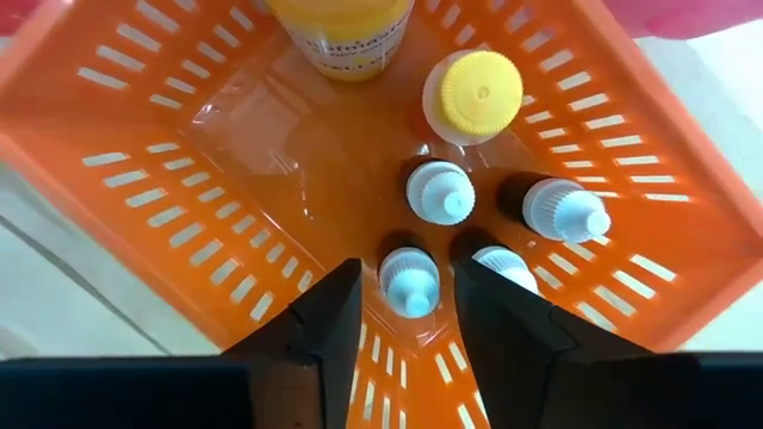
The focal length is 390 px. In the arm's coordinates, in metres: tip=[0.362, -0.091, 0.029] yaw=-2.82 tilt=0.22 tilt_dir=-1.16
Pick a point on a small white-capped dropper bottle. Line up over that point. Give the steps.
Small white-capped dropper bottle: at (409, 284)
Where the gripper would land: (415, 278)
Gap right in the image ~ -0.002 m
Gap up in the image ~ 0.001 m
Image right, in the arm's axes = (cos(yaw), sin(yaw)) = (cos(-2.82), sin(-2.82)) = (-0.949, -0.316)
Image up, in the arm's axes = (-sin(yaw), cos(yaw)) = (0.316, -0.949)
Move = gap right * image right + gap up * image up = -0.002 * (-0.949, -0.316) + 0.001 * (0.316, -0.949) = (0.002, 0.000) m
Target = tip + move = (0.362, -0.091) + (0.002, 0.000) = (0.364, -0.091) m
Distance to move = sqrt(0.002**2 + 0.000**2) = 0.002 m
Lined up to begin with (within 0.02 m)? 0.002 < 0.02, so yes
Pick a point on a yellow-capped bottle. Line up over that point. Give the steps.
Yellow-capped bottle: at (475, 94)
Where the gripper would land: (415, 278)
Gap right in the image ~ 0.009 m
Gap up in the image ~ 0.046 m
Image right, in the arm's axes = (cos(yaw), sin(yaw)) = (cos(-2.82), sin(-2.82)) = (-0.949, -0.316)
Image up, in the arm's axes = (-sin(yaw), cos(yaw)) = (0.316, -0.949)
Move = gap right * image right + gap up * image up = 0.009 * (-0.949, -0.316) + 0.046 * (0.316, -0.949) = (0.006, -0.046) m
Target = tip + move = (0.362, -0.091) + (0.006, -0.046) = (0.368, -0.137) m
Distance to move = sqrt(0.006**2 + (-0.046)**2) = 0.046 m
Lined up to begin with (within 0.02 m)? 0.046 >= 0.02, so no
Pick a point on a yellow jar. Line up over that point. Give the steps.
Yellow jar: at (339, 30)
Where the gripper would land: (415, 278)
Gap right in the image ~ -0.017 m
Gap up in the image ~ 0.057 m
Image right, in the arm's axes = (cos(yaw), sin(yaw)) = (cos(-2.82), sin(-2.82)) = (-0.949, -0.316)
Image up, in the arm's axes = (-sin(yaw), cos(yaw)) = (0.316, -0.949)
Move = gap right * image right + gap up * image up = -0.017 * (-0.949, -0.316) + 0.057 * (0.316, -0.949) = (0.034, -0.049) m
Target = tip + move = (0.362, -0.091) + (0.034, -0.049) = (0.396, -0.140) m
Distance to move = sqrt(0.034**2 + (-0.049)**2) = 0.060 m
Lined up to begin with (within 0.02 m)? 0.060 >= 0.02, so no
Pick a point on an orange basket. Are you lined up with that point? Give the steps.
Orange basket: at (179, 144)
Where the gripper would land: (415, 278)
Gap right in the image ~ -0.078 m
Gap up in the image ~ 0.039 m
Image right, in the arm's axes = (cos(yaw), sin(yaw)) = (cos(-2.82), sin(-2.82)) = (-0.949, -0.316)
Image up, in the arm's axes = (-sin(yaw), cos(yaw)) = (0.316, -0.949)
Move = gap right * image right + gap up * image up = -0.078 * (-0.949, -0.316) + 0.039 * (0.316, -0.949) = (0.086, -0.012) m
Target = tip + move = (0.362, -0.091) + (0.086, -0.012) = (0.448, -0.103) m
Distance to move = sqrt(0.086**2 + (-0.012)**2) = 0.087 m
Lined up (within 0.02 m)? 0.087 >= 0.02, so no
